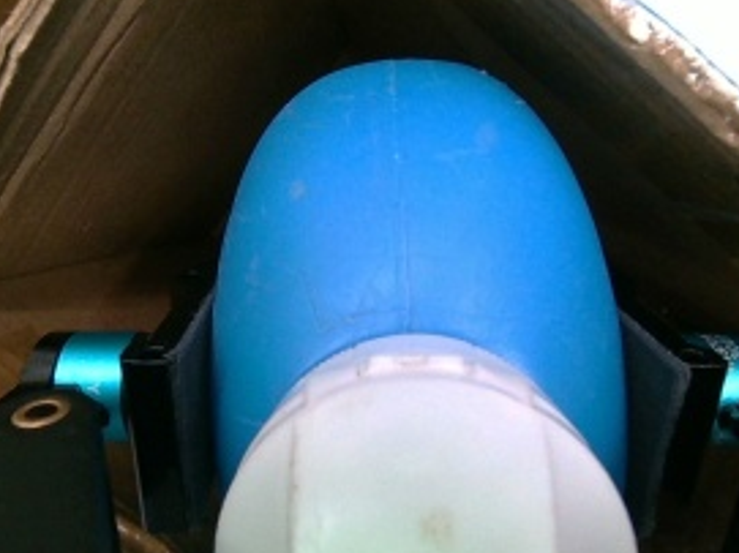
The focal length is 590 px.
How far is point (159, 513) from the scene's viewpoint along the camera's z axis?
0.081 m

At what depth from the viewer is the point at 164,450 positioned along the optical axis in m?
0.079

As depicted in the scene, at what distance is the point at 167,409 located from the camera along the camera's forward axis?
0.252 ft

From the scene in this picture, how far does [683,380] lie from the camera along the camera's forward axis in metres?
0.076

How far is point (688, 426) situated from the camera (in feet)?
0.255

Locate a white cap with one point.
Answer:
[426,478]
